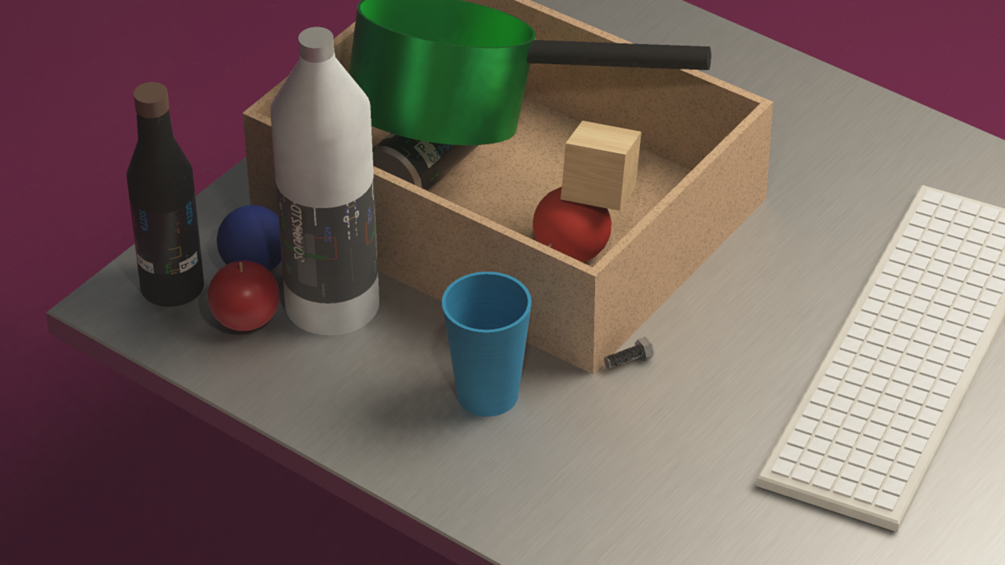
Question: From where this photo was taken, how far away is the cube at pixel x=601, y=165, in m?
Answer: 2.64 metres

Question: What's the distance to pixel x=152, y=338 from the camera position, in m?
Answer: 2.65 metres

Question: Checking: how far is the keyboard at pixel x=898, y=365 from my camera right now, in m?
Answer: 2.60 metres

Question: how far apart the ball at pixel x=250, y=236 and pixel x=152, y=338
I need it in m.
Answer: 0.13 metres

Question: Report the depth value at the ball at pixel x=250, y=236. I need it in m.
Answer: 2.67 metres

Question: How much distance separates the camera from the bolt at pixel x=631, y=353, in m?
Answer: 2.61 metres

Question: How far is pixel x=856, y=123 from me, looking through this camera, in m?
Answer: 2.88 metres

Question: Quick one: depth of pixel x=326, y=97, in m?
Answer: 2.49 metres

